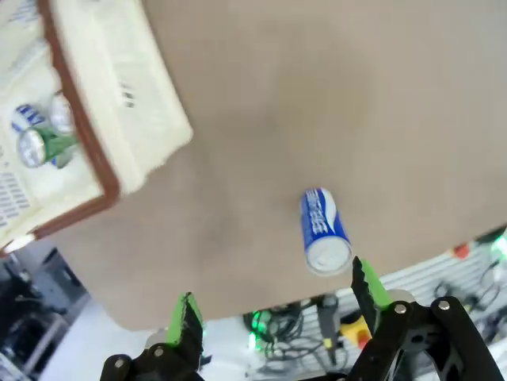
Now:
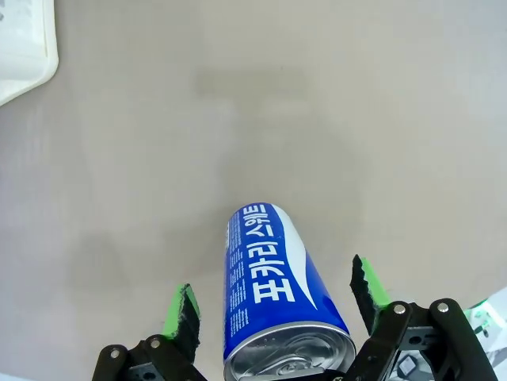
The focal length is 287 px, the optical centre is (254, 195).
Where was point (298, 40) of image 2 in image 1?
[324, 101]
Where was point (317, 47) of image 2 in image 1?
[335, 102]
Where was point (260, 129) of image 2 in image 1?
[310, 151]
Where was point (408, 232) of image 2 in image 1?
[404, 195]
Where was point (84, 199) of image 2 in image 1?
[219, 197]
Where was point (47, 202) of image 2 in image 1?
[194, 202]
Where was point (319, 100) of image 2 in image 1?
[340, 131]
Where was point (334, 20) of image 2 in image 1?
[343, 83]
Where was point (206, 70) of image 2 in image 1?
[278, 125]
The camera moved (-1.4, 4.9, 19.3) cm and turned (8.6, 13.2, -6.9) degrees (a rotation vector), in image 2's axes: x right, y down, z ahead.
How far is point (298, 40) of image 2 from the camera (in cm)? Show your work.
Match in image 1: (324, 101)
Lens distortion: too large to triangulate
Depth: about 18.2 cm
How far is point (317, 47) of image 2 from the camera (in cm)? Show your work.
Match in image 1: (335, 102)
Lens distortion: too large to triangulate
Depth: about 18.4 cm
